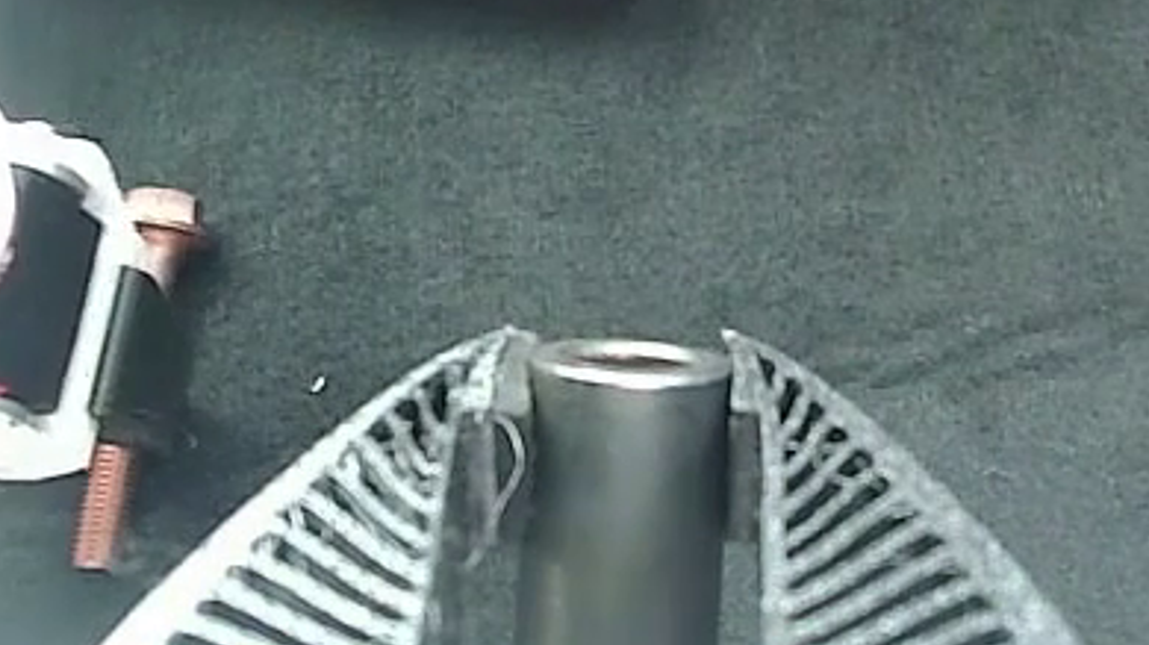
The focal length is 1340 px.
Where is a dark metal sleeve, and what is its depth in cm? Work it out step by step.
Position in the image: (626, 540)
Endpoints: (523, 555), (720, 566)
Size in the image = √((720 - 523)² + (566 - 555)²) = 197 px
Real size ≈ 1.9 cm
Distance = focal length · real size / size in the image = 1340 · 1.9 / 197 = 12.9 cm
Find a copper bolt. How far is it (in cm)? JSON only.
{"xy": [166, 216], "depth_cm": 28.1}
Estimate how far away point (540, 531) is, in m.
0.13
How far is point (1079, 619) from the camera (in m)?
0.23
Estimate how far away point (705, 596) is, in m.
0.13
